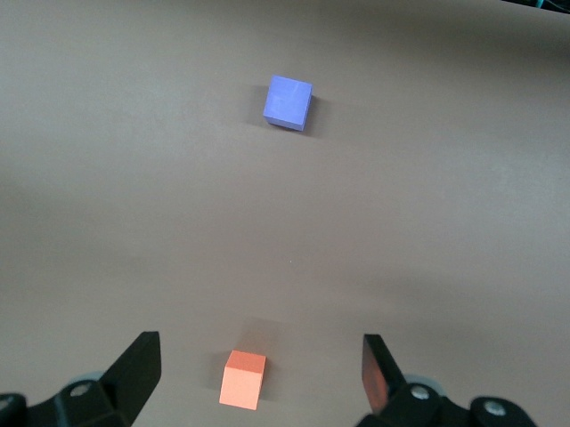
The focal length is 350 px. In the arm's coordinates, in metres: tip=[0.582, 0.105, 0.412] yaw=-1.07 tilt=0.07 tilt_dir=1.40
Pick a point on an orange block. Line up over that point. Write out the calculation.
Orange block: pixel (244, 368)
Going straight down, the gripper lands at: (292, 232)
Error right in the picture ≈ -0.079 m
Error up in the picture ≈ -0.215 m
Picture right, in the arm's axes = (cos(yaw), sin(yaw)) = (cos(-1.07), sin(-1.07)) = (0.480, -0.877)
Picture up, in the arm's axes = (-sin(yaw), cos(yaw)) = (0.877, 0.480)
Move = error right · picture right + error up · picture up = -0.079 · (0.480, -0.877) + (-0.215) · (0.877, 0.480) = (-0.226, -0.034) m
Target = tip + move = (0.582, 0.105) + (-0.226, -0.034) = (0.356, 0.071) m
Distance to move = √((-0.226)² + (-0.034)²) = 0.229 m
Lined up already (within 0.02 m)? 0.229 ≥ 0.02, so no
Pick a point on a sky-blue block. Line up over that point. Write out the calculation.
Sky-blue block: pixel (288, 101)
Going straight down, the gripper lands at: (292, 232)
Error right in the picture ≈ -0.002 m
Error up in the picture ≈ 0.198 m
Picture right, in the arm's axes = (cos(yaw), sin(yaw)) = (cos(-1.07), sin(-1.07)) = (0.480, -0.877)
Picture up, in the arm's axes = (-sin(yaw), cos(yaw)) = (0.877, 0.480)
Move = error right · picture right + error up · picture up = -0.002 · (0.480, -0.877) + 0.198 · (0.877, 0.480) = (0.173, 0.097) m
Target = tip + move = (0.582, 0.105) + (0.173, 0.097) = (0.755, 0.202) m
Distance to move = √(0.173² + 0.097²) = 0.198 m
Lined up already (within 0.02 m)? 0.198 ≥ 0.02, so no
